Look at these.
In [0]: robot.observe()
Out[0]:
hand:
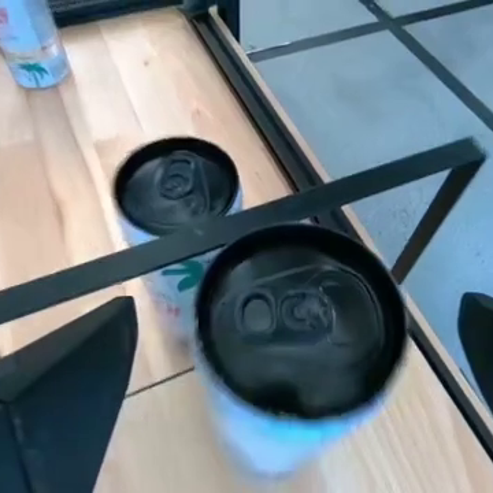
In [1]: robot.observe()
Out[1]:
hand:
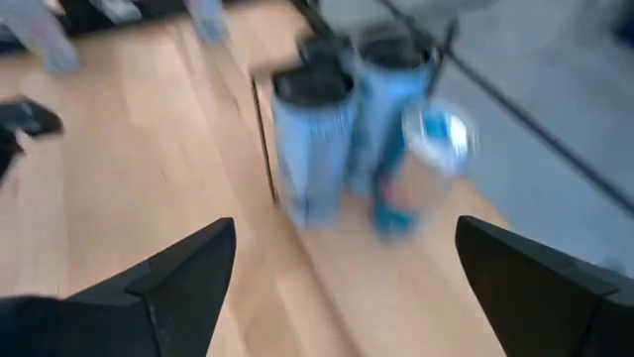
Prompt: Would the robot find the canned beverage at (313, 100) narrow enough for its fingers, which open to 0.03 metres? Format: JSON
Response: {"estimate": false}

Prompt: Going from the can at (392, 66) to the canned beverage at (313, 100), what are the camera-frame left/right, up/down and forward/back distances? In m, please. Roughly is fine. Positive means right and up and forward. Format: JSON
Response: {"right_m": -0.05, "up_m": -0.03, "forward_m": -0.02}

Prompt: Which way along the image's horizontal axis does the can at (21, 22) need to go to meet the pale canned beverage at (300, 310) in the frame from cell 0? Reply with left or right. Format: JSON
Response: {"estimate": "right"}

